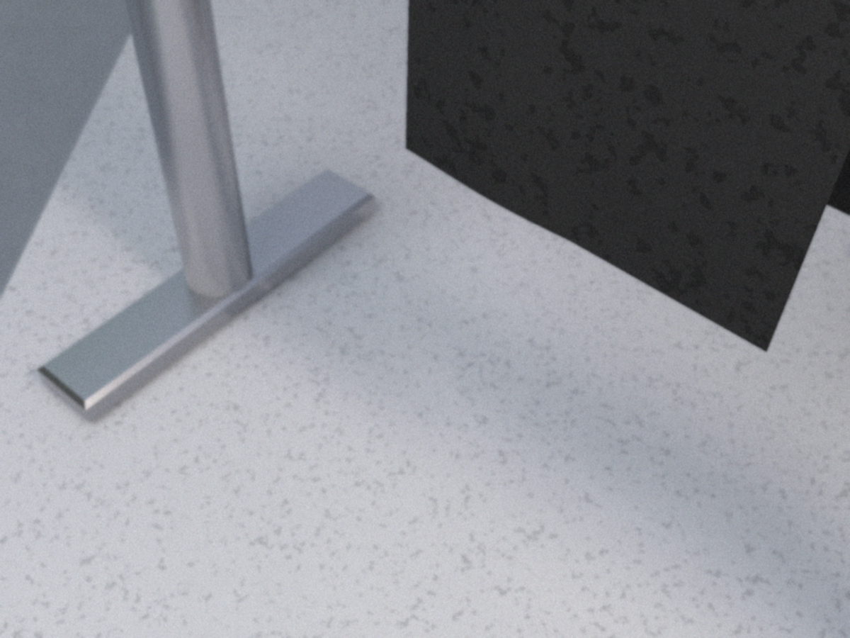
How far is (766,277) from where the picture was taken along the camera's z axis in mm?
214

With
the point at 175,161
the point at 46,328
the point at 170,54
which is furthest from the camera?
the point at 46,328

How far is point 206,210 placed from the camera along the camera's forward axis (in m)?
0.390

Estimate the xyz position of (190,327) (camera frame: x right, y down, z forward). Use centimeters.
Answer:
(-9.3, 0.4, 41.3)

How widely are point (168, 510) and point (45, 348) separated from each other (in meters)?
0.097

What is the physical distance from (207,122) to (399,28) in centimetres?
24.6

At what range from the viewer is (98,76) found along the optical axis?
1856mm

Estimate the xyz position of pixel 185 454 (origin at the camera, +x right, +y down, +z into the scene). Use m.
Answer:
(-0.089, 0.050, 0.385)

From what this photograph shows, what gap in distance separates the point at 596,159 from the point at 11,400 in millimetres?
271

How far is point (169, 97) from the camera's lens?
352 millimetres

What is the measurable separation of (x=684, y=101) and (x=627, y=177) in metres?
0.025

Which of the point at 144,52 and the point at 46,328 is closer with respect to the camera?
the point at 144,52

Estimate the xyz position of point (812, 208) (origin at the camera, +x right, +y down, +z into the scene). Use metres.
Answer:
(0.074, -0.021, 0.198)

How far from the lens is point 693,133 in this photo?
0.679ft

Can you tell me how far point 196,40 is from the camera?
1.116 ft

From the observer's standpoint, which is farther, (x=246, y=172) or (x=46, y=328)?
(x=246, y=172)

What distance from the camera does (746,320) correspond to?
0.224 metres

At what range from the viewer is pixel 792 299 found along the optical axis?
443 mm

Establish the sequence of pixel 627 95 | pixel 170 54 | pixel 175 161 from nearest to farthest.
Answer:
1. pixel 627 95
2. pixel 170 54
3. pixel 175 161

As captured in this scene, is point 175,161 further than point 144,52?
Yes

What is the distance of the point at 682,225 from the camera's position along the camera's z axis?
221mm

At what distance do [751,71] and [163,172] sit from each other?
249 millimetres

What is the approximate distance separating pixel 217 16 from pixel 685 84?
438mm
